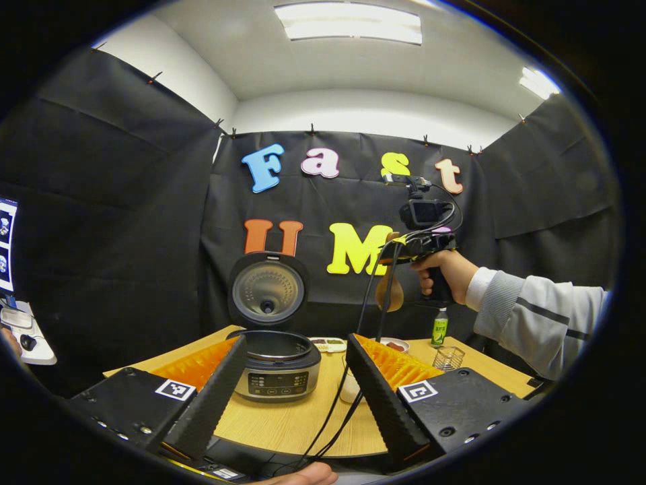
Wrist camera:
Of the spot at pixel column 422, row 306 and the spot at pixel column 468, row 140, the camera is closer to the spot at pixel column 422, row 306.
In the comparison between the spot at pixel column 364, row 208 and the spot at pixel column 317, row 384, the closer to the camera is the spot at pixel column 317, row 384.
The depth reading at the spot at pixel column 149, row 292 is 69.8 cm.
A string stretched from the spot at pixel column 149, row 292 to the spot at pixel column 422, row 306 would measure 131.3 cm.
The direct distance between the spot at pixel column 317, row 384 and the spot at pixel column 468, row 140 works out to 202.4 cm.
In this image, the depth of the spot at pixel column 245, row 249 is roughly 102.9 cm.
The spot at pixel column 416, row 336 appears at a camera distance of 94.5 cm.
